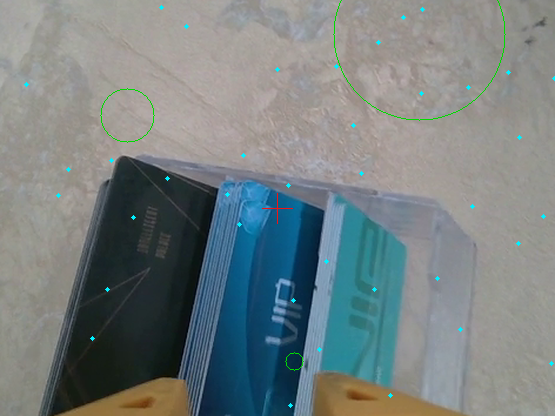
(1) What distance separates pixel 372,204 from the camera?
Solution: 197 mm
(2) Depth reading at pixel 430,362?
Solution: 173 mm
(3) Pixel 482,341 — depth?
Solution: 173 mm
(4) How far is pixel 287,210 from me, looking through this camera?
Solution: 148 mm
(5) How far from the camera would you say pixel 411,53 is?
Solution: 215 mm
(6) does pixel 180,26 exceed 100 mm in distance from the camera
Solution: yes
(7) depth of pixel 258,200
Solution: 145 mm
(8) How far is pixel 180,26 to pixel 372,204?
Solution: 143 mm
